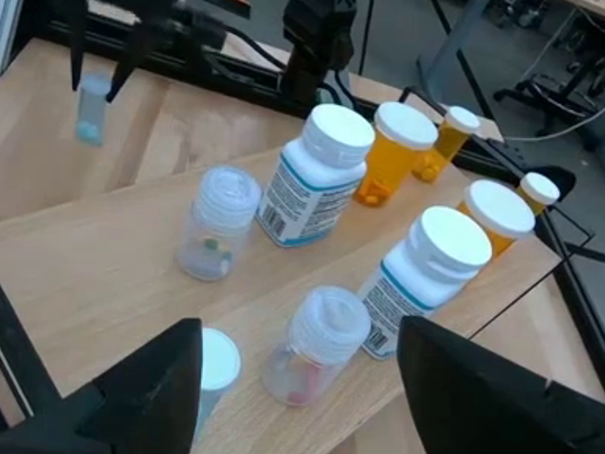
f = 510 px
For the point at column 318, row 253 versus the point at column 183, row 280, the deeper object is the point at column 318, row 253.
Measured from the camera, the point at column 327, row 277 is 0.317 m away.
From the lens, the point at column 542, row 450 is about 0.063 m away.
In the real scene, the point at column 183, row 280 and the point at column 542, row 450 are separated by 0.232 m, point to point.
